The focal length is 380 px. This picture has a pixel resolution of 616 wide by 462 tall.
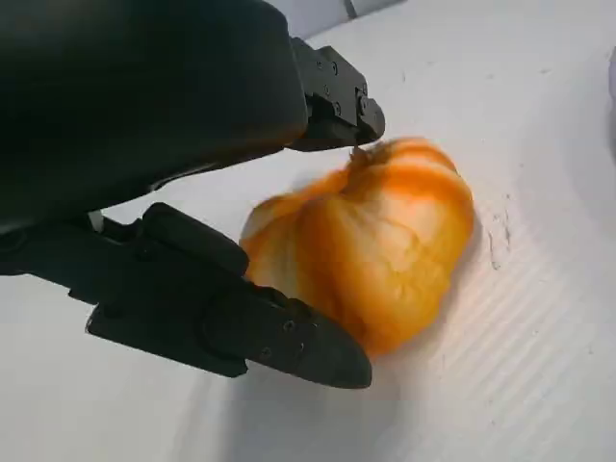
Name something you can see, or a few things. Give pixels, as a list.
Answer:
- roll (371, 254)

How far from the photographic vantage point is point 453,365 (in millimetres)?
142

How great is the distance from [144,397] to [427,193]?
18.5cm

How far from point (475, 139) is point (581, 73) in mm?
70

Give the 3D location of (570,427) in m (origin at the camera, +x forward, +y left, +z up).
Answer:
(0.113, -0.078, -0.059)

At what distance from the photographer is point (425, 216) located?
0.14 metres

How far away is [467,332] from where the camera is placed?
147 millimetres

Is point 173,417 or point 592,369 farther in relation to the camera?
point 173,417

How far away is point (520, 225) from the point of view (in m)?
0.17

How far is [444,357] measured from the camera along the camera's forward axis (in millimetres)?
145

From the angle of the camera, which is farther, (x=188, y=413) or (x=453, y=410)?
(x=188, y=413)

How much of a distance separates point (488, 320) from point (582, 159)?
0.09 meters

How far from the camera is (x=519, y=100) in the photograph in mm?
221

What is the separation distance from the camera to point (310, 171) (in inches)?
10.88

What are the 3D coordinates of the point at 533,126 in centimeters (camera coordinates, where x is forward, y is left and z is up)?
(20.2, -11.9, 5.7)

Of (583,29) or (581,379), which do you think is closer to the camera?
(581,379)

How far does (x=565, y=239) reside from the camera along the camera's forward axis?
152 millimetres

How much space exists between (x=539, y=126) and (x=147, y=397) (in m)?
0.26
